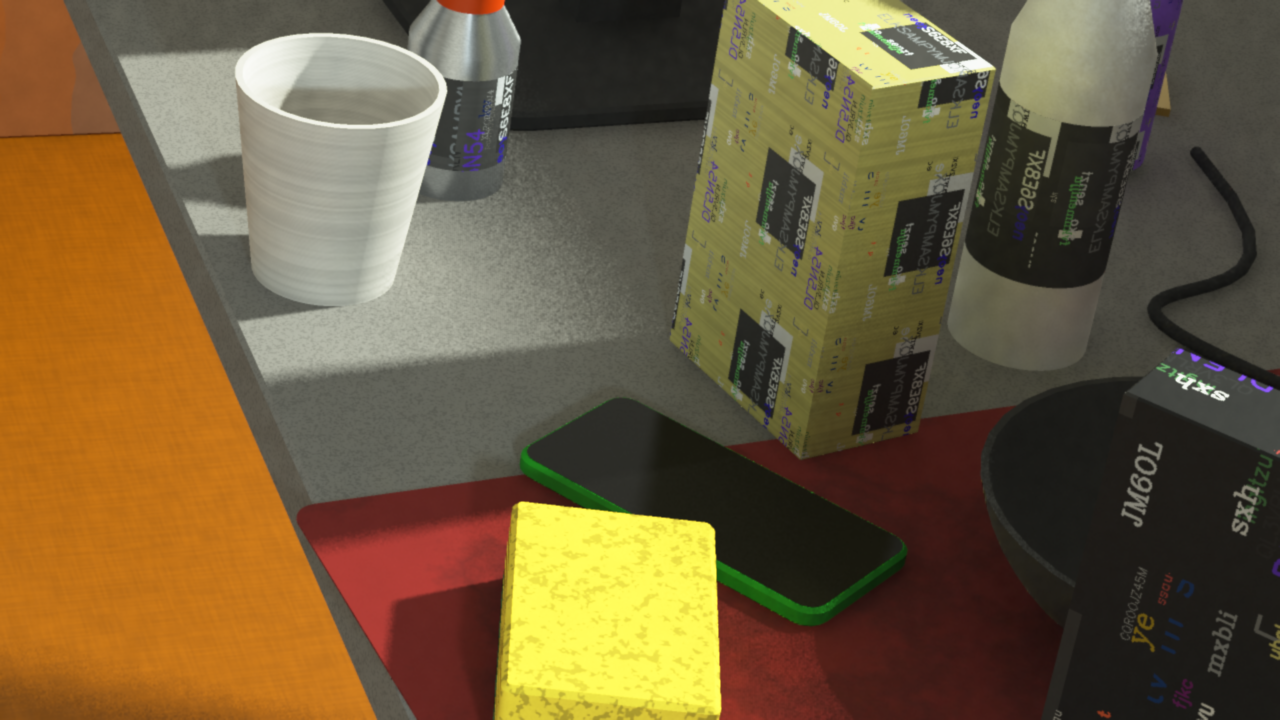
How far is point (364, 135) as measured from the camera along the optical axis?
120.4cm

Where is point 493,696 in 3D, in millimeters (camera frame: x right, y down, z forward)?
(-50, 114, 1045)

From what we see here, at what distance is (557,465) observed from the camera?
115.9 centimetres

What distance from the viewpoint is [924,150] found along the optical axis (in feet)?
3.771

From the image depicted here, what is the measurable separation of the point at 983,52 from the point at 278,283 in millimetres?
461

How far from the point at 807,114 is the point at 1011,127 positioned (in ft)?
0.411

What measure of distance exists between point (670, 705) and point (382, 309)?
0.313m

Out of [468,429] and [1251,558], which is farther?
[468,429]

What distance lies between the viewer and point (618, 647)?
102.2 centimetres

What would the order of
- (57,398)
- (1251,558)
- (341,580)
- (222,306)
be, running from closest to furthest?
(1251,558) → (341,580) → (222,306) → (57,398)

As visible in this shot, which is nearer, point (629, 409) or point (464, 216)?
point (629, 409)

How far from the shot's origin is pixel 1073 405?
3.848 ft

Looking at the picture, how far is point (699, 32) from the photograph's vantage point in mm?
1510

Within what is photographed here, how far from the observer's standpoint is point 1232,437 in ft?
2.956

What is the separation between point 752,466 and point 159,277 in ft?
5.989

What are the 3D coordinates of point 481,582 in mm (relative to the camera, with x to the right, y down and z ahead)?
(-57, 80, 1102)

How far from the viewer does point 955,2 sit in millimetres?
1610
